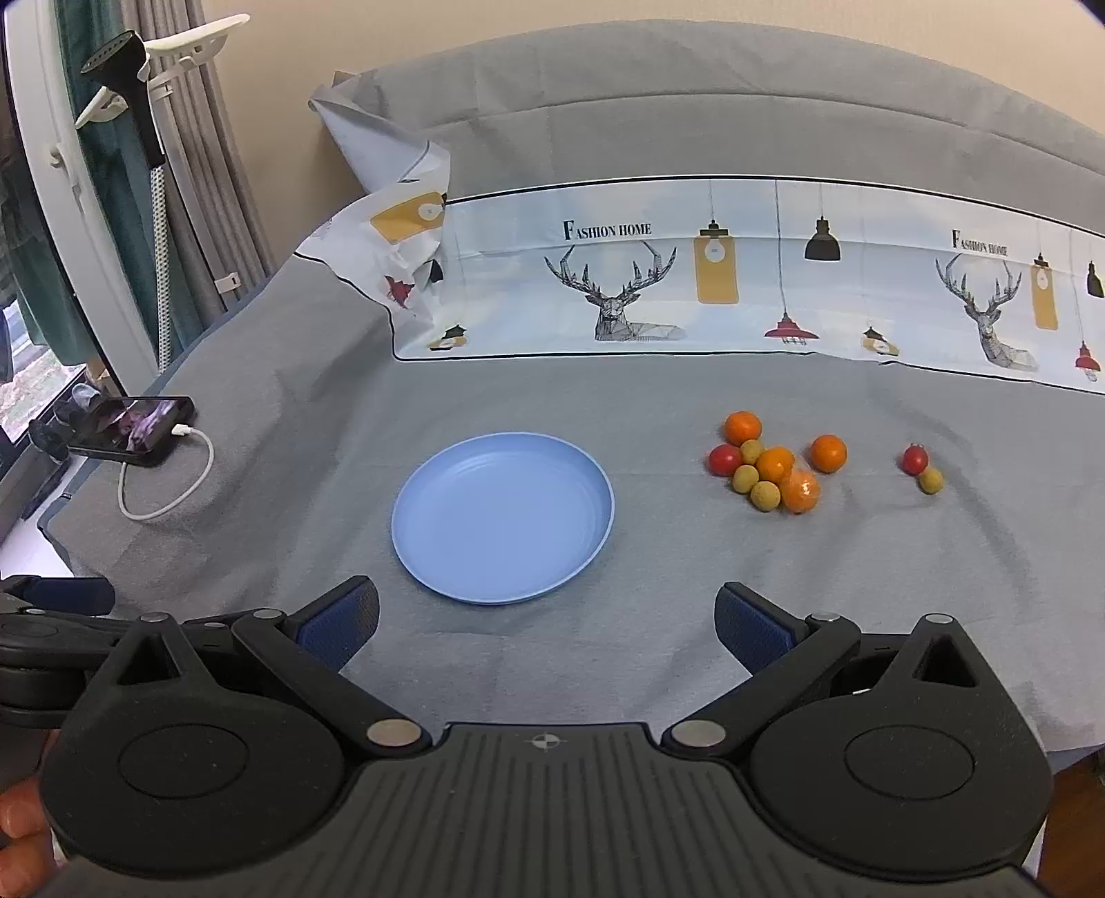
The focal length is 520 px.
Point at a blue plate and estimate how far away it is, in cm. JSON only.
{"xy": [501, 519], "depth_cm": 46.9}
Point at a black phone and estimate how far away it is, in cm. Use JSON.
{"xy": [132, 428], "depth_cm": 35.3}
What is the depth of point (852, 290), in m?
0.644
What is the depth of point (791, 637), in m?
0.090
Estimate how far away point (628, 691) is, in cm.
34.1
